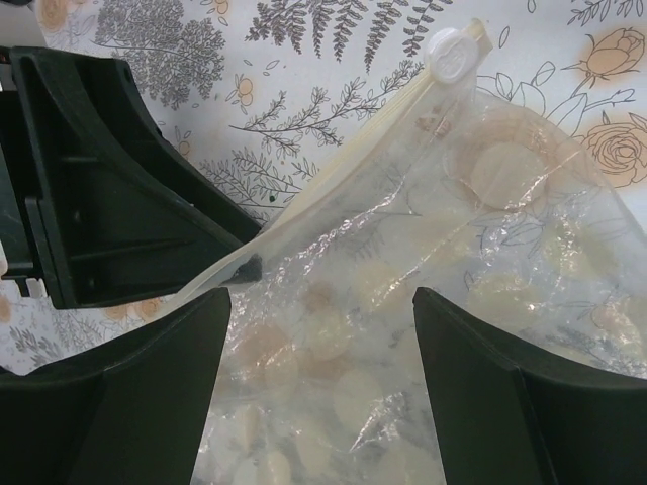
Figure out the depth difference between point (241, 88) and the closer point (556, 315)
Report lengths in centimetres. 6.7 centimetres.
Of the two, point (289, 418) and point (598, 143), which one is farther back? Point (289, 418).
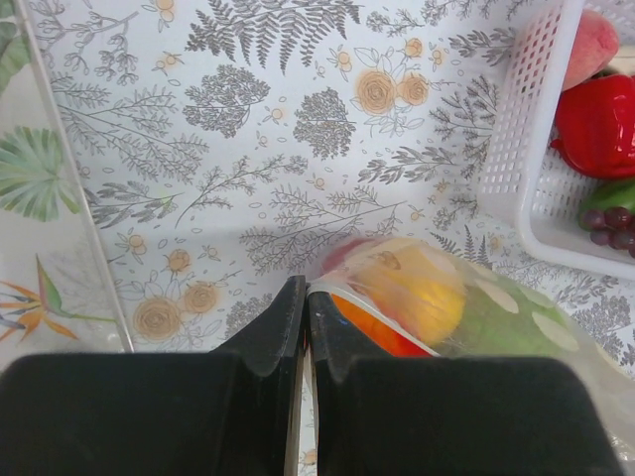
Figure out the depth difference between point (301, 114) and the closer point (466, 418)
Report lengths in centimetres. 32.0 centimetres.
